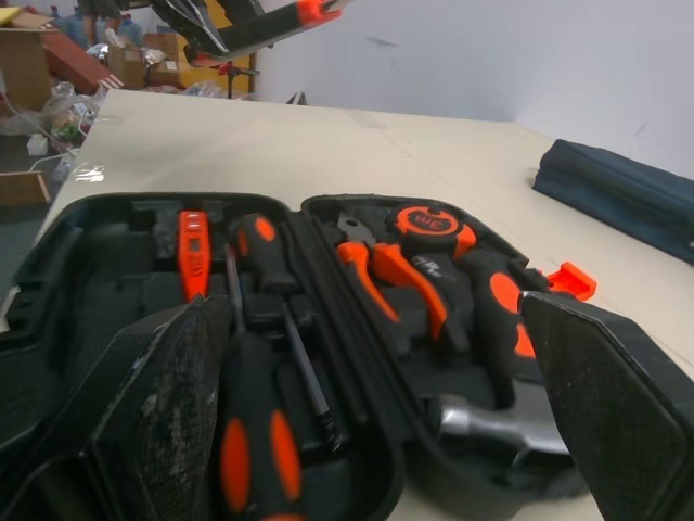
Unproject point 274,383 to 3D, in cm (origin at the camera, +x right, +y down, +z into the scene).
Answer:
(-3.0, 5.2, 18.1)

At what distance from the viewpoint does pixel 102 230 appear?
0.904ft

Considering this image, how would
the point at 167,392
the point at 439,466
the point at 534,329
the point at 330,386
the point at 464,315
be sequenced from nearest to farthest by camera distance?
the point at 167,392, the point at 534,329, the point at 439,466, the point at 330,386, the point at 464,315

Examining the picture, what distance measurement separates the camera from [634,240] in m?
0.46

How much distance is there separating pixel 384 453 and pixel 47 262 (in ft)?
0.63

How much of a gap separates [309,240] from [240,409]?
13.8 centimetres

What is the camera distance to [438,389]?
0.657 ft

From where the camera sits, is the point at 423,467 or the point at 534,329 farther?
the point at 423,467

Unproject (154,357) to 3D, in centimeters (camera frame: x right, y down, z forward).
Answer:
(-2.9, 1.4, 6.4)

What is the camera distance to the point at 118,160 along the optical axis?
410 millimetres

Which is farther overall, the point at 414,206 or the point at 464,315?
the point at 414,206

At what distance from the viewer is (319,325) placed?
216mm

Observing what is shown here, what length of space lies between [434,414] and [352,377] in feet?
0.12

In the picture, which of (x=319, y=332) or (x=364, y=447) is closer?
(x=364, y=447)

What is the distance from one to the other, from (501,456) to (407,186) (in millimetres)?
354

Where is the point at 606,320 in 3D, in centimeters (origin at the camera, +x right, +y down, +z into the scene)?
(4.5, 1.0, 7.2)

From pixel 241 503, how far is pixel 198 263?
14.2cm

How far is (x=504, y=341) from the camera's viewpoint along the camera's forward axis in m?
0.21

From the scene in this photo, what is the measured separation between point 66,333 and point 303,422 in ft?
0.39

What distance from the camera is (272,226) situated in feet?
0.96

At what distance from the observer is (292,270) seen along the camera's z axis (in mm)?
254

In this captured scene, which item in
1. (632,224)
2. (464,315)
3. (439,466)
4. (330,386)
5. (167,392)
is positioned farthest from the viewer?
(632,224)

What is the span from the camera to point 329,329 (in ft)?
0.70
